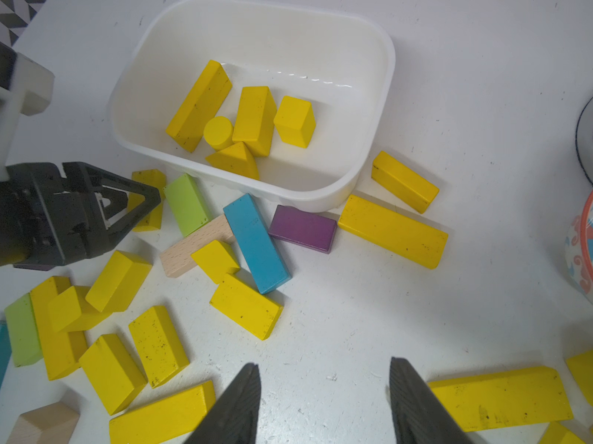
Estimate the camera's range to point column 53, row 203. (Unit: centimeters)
17.9

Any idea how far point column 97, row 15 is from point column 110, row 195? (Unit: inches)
12.9

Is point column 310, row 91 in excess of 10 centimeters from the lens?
yes

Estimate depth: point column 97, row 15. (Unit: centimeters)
39.0

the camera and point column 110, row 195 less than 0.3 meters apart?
yes

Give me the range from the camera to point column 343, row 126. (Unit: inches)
10.6

